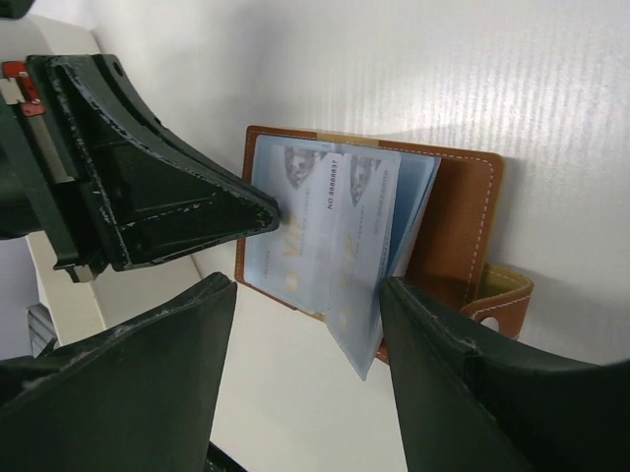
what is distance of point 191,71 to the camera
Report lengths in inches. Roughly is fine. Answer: Estimated at 11 inches.
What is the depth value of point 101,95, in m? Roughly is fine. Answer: Roughly 0.17 meters from the viewpoint.
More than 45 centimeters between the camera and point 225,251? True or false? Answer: False.
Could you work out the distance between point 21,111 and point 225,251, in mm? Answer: Approximately 146 millimeters.
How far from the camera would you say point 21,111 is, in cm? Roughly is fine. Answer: I'd say 16 centimeters.
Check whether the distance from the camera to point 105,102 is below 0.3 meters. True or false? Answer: True.
